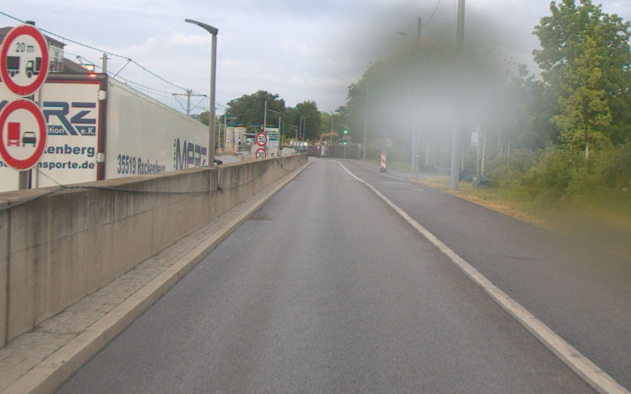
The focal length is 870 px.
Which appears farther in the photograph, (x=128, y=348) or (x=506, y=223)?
(x=506, y=223)

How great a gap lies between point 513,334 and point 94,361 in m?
3.41

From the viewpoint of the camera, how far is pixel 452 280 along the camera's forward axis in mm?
10446

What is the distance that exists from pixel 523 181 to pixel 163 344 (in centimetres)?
2863

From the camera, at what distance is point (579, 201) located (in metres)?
23.8

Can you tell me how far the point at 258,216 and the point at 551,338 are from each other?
513 inches

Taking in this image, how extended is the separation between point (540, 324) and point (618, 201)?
1478 cm

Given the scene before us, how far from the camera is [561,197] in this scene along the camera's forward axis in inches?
922

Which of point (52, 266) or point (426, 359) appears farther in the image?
point (52, 266)

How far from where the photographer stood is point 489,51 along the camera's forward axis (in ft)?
122

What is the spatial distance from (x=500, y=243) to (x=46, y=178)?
758 centimetres

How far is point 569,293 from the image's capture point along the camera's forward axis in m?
9.11

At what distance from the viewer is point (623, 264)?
37.8ft

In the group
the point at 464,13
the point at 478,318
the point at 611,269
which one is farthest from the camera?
the point at 464,13

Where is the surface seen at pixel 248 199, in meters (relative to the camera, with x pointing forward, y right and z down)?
(23.79, -1.82, 0.05)

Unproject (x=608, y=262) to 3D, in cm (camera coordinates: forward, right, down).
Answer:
(1182, 400, 85)

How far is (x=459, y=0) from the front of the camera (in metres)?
33.3

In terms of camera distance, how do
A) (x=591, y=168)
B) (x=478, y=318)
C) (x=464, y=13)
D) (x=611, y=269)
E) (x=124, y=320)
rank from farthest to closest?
1. (x=464, y=13)
2. (x=591, y=168)
3. (x=611, y=269)
4. (x=478, y=318)
5. (x=124, y=320)

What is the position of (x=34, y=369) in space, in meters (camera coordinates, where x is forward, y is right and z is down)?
(5.73, -1.80, 1.05)

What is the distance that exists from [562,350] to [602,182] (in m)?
14.7

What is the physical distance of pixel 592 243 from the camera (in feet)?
46.1

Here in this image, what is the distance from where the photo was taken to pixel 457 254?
41.1 ft

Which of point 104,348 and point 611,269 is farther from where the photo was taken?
point 611,269
